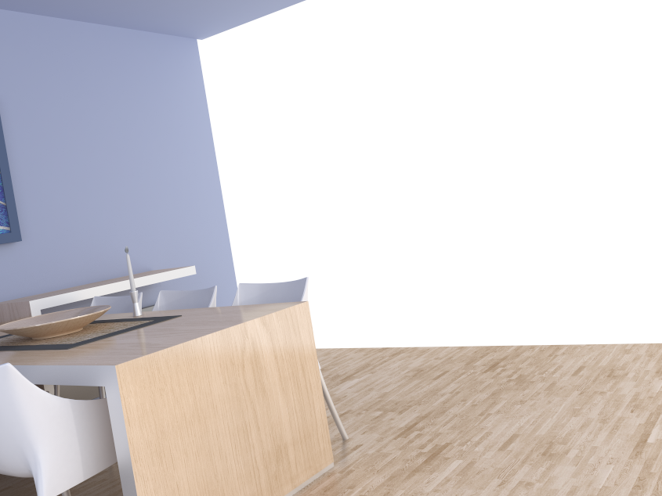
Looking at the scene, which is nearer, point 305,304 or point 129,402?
point 129,402

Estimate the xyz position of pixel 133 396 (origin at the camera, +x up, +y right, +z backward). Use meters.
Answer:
(-0.46, -0.62, -2.18)

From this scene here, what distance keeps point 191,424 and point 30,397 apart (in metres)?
0.53

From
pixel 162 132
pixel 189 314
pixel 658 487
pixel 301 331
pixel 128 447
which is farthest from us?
pixel 162 132

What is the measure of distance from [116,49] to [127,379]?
3.68 metres

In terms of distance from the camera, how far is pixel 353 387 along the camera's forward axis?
4.22 m

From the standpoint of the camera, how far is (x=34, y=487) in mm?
3320

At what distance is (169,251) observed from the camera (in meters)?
5.41

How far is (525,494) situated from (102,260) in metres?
3.45

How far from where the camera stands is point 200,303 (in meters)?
3.72

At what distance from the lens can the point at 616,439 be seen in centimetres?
280

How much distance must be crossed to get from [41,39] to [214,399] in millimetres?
3322

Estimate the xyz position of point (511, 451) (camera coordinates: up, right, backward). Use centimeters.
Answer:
(-83, 73, -285)

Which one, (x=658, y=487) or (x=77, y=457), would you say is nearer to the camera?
(x=77, y=457)

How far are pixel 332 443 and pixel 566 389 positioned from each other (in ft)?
4.02

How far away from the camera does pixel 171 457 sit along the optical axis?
89.8 inches

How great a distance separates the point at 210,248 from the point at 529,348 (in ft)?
8.83

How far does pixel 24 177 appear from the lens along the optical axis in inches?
176

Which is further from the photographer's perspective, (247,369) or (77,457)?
(247,369)

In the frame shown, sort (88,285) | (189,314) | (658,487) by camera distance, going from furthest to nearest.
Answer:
(88,285)
(189,314)
(658,487)

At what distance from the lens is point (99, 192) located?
4927 mm

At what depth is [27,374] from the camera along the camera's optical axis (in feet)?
7.94

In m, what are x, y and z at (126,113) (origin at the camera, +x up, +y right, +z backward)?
(1.02, -1.54, -5.19)
